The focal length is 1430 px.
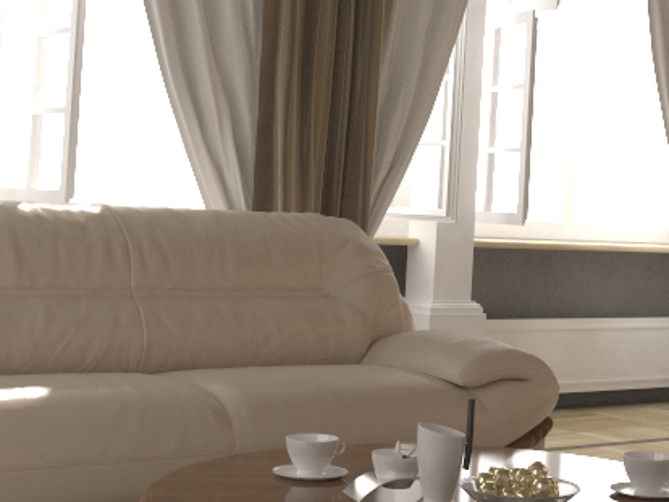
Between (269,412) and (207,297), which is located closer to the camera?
(269,412)

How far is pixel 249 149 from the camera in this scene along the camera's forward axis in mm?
5127

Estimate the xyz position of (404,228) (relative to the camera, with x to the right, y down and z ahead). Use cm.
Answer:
(31, -10, 635)

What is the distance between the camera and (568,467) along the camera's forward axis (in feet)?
10.1

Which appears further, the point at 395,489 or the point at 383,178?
the point at 383,178

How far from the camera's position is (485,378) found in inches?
157

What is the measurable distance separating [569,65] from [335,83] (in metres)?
2.10

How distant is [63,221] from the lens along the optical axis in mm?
4043

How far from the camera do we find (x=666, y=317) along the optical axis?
726 centimetres

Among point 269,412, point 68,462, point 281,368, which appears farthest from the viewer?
point 281,368

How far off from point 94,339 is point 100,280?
0.61 feet

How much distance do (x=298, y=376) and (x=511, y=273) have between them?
303 cm

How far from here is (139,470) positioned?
3.41 meters

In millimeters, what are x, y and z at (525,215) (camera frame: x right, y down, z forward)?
(805, -148, 6007)

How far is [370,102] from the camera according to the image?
5224 mm

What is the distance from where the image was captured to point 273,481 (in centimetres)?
284

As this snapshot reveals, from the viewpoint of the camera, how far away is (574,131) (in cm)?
700

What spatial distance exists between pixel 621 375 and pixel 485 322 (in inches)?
46.7

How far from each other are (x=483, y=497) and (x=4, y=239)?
1.79m

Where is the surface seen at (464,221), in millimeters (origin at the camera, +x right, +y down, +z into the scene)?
(551, -122, 6072)

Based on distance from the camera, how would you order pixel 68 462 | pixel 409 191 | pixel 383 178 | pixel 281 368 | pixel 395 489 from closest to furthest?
pixel 395 489
pixel 68 462
pixel 281 368
pixel 383 178
pixel 409 191

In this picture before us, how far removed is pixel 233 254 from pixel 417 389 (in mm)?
723

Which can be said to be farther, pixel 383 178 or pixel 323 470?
pixel 383 178
